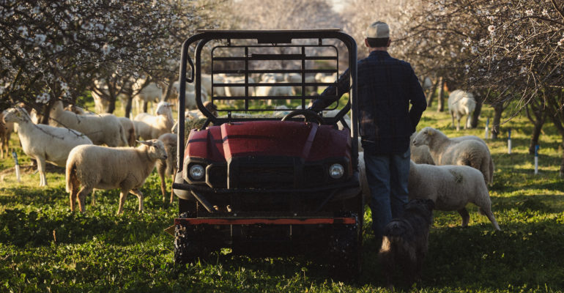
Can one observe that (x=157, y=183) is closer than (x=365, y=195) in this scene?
No

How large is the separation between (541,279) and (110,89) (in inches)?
624

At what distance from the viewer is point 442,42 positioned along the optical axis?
17.1 m

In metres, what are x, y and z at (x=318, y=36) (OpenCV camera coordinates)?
(0.39, -1.16, 6.38)

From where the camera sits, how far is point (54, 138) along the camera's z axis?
14.2 m

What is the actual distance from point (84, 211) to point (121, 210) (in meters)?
0.64

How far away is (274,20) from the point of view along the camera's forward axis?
6406cm

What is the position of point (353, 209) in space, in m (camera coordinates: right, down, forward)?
(0.75, 0.66, 6.29)

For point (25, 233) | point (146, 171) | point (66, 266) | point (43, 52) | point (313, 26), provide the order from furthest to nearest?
1. point (313, 26)
2. point (146, 171)
3. point (25, 233)
4. point (66, 266)
5. point (43, 52)

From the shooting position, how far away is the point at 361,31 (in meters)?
48.2

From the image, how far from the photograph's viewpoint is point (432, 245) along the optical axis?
22.3 ft

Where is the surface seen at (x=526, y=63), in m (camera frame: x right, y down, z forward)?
(3.32, -1.13, 8.15)

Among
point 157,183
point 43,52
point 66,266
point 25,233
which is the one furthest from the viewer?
point 157,183

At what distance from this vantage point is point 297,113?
586cm

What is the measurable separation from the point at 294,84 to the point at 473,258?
8.82 feet

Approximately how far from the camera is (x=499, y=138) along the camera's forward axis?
67.6ft

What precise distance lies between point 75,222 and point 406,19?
21860mm

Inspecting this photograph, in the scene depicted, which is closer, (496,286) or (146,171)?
(496,286)

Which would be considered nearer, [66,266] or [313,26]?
[66,266]

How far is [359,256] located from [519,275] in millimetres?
1653

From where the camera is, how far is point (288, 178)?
5.23 metres

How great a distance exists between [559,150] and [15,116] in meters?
15.2

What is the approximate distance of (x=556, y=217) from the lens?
8.88 metres
